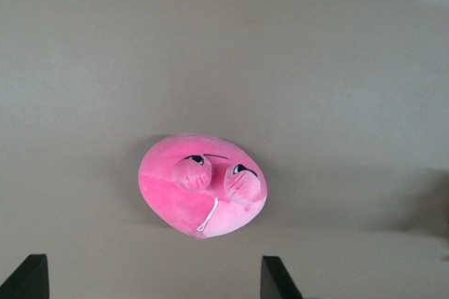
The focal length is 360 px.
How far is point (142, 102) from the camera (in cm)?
61.1
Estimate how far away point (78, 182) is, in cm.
61.7
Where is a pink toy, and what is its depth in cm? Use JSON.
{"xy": [202, 183], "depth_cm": 42.5}
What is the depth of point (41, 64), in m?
0.60
